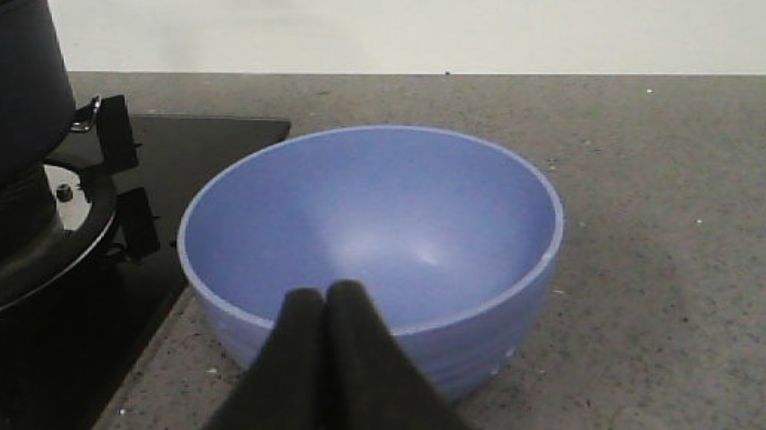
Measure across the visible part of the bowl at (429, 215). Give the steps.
Real size ≈ 14.0 cm
Edges: (181, 222), (549, 281)
Size in pixels = √((549 − 181)² + (281 − 222)²) = 373 px
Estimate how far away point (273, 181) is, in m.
0.34
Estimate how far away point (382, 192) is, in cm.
35.6
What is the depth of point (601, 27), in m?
0.56
